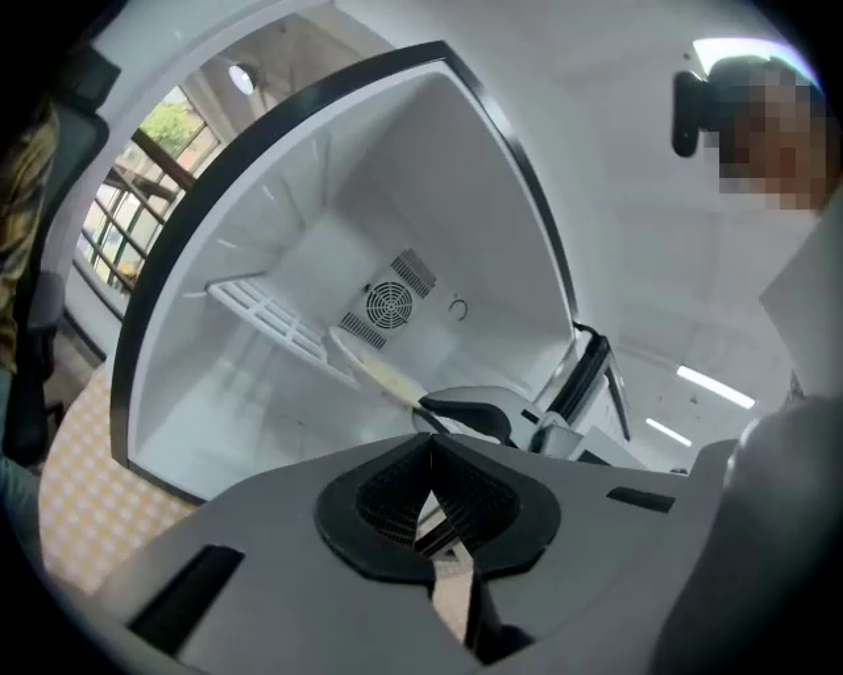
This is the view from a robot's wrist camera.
The round fan grille at 390,301 is how far from the camera? Answer: 32.6 cm
What's the actual width across the round fan grille at 390,301? Answer: 7.7 cm
